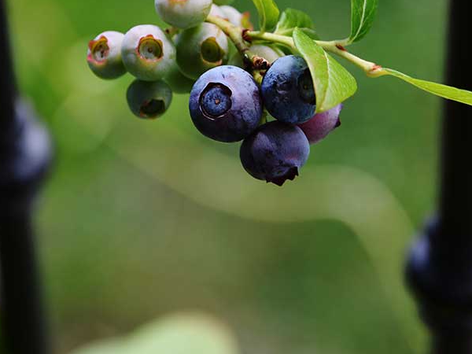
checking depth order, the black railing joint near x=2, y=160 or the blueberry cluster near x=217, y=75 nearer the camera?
The blueberry cluster is in front.
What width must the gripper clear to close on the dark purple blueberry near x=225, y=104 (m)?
Approximately 0.014 meters.
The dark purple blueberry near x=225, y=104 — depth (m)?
0.276 meters, roughly.
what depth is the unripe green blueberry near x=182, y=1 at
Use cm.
28.0 centimeters, roughly.
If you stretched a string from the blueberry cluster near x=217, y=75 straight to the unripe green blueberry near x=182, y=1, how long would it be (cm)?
About 1.6 centimeters, straight-line.
